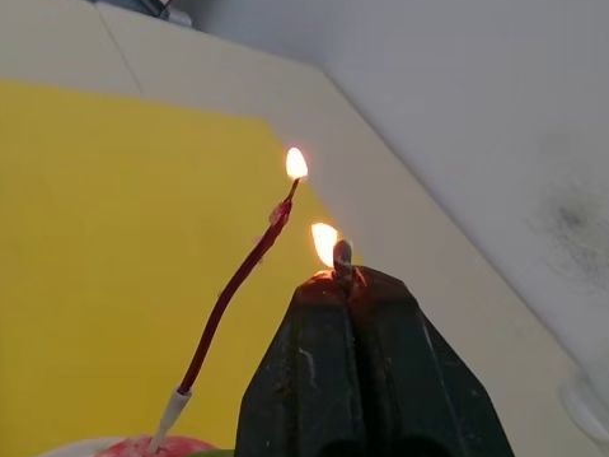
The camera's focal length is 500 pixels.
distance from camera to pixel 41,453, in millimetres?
Depth: 185 millimetres.
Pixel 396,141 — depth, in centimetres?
Estimated at 80 centimetres.
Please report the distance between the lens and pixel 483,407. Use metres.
Estimated at 0.06 metres.
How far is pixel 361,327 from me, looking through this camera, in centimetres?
About 8 centimetres from the camera.
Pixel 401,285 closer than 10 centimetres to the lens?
Yes
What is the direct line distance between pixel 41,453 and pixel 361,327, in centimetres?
Roughly 17 centimetres.
